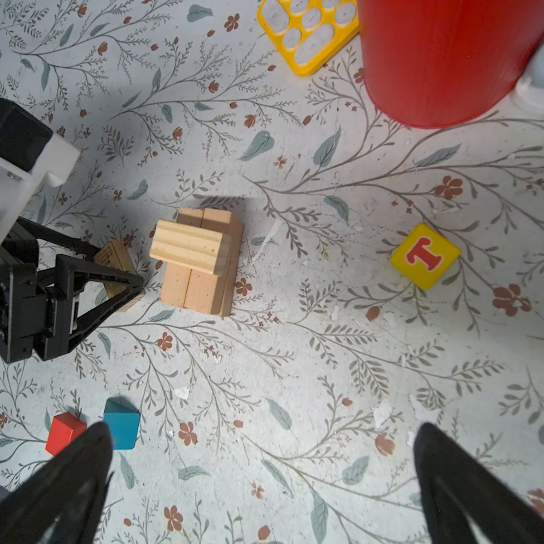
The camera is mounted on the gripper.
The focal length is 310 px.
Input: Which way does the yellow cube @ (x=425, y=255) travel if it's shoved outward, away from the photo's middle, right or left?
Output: right
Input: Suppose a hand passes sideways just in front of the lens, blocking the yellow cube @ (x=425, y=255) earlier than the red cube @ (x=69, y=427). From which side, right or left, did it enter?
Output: right
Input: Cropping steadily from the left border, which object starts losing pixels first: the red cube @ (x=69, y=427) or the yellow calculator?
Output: the red cube
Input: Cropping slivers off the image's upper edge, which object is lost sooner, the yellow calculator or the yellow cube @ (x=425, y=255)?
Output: the yellow calculator
